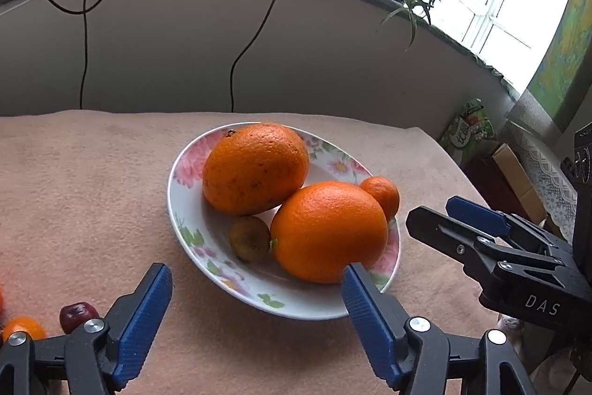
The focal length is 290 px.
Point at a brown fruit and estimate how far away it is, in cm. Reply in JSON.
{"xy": [249, 238], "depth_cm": 17.6}
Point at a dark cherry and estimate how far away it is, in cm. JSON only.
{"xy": [77, 314], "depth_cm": 12.0}
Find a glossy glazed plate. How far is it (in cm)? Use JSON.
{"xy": [188, 180], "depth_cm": 19.7}
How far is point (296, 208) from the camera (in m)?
0.163
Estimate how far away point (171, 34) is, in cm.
34.8
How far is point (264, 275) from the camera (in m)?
0.173
